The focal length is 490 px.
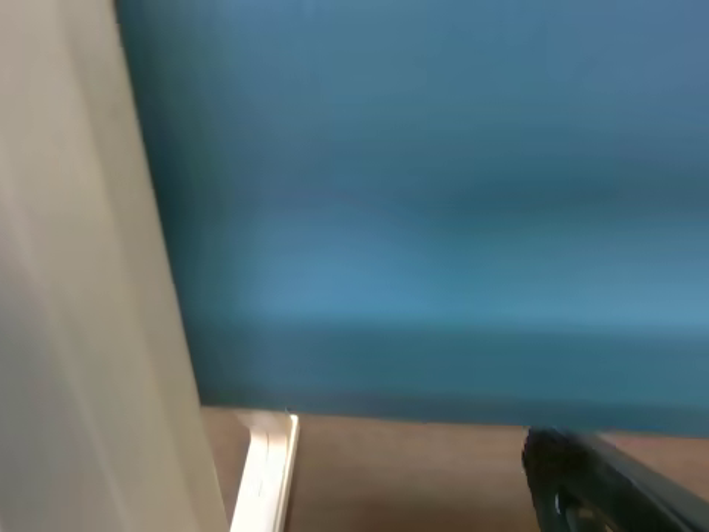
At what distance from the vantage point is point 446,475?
10.82 inches

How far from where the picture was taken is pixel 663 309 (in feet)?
0.200

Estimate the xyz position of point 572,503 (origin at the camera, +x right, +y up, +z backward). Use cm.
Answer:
(3.5, -3.8, -7.8)

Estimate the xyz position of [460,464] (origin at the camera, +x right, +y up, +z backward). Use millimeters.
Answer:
(60, -114, -280)

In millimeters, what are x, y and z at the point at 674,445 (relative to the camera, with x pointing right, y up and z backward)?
(182, -102, -282)

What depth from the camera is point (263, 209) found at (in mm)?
61

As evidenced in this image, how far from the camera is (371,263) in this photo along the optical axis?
0.063 metres

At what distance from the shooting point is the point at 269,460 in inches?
10.59

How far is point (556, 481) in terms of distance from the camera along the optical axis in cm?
8.3

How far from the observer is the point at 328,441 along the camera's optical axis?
0.294m

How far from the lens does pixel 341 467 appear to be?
0.281 meters

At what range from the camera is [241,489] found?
259mm

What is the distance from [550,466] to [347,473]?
21.3 cm

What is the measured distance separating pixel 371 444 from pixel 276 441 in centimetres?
5.7
